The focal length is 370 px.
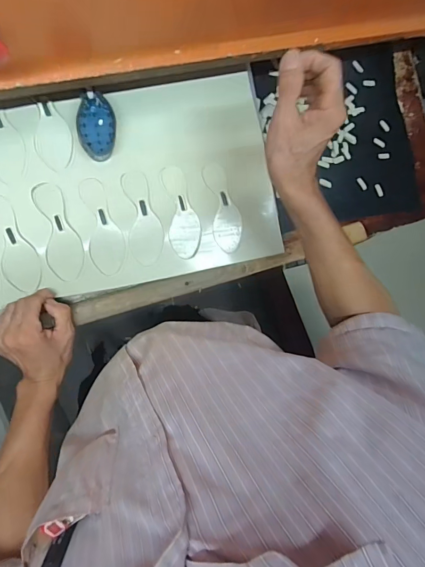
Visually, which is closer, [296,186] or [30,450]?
[296,186]

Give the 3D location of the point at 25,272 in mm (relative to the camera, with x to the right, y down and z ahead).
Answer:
(-250, -15, 493)

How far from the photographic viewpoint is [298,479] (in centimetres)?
23.8

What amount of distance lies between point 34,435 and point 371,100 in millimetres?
751

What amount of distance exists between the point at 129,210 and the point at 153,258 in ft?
0.248

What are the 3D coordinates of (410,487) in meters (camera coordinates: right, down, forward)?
(0.120, 0.124, 0.224)

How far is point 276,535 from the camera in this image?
8.15 inches

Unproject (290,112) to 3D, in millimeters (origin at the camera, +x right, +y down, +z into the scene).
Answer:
(76, -167, 359)

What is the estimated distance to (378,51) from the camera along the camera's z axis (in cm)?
66.8

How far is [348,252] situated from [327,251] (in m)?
0.029

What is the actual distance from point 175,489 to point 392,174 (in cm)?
64.5

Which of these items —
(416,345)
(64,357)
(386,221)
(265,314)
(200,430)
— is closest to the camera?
(200,430)

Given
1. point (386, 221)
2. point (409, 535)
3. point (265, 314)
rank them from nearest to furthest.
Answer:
point (409, 535)
point (386, 221)
point (265, 314)

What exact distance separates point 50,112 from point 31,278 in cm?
22.1

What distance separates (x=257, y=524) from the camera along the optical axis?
8.41 inches

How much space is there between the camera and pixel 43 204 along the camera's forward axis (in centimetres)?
48.4

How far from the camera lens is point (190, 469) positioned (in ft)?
0.846

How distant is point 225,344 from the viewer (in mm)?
373

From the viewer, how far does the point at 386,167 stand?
0.675 meters

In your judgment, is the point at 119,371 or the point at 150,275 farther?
the point at 150,275

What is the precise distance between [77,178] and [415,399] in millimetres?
461

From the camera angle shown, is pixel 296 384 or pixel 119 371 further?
pixel 119 371

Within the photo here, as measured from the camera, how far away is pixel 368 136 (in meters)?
0.665
